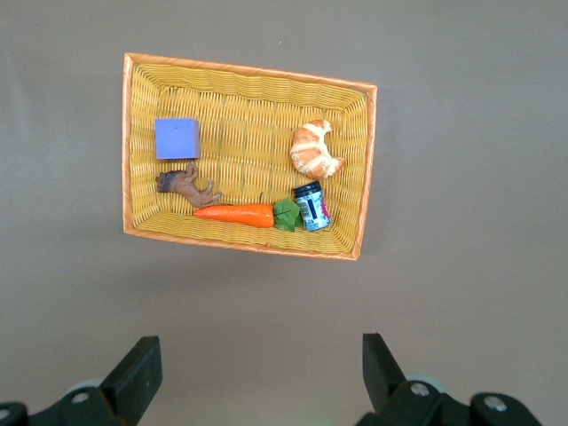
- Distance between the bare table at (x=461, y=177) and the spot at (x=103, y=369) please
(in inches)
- Around 29.9 in.
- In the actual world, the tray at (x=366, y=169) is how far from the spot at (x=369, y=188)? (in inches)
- Around 1.2 in.
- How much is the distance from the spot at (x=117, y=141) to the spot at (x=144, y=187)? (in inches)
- Roughly 4.1 in.
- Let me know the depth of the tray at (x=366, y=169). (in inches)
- Depth: 22.0 in.
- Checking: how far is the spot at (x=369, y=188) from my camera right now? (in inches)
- Roughly 22.1 in from the viewpoint.
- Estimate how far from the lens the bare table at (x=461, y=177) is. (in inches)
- Maybe 24.1 in.
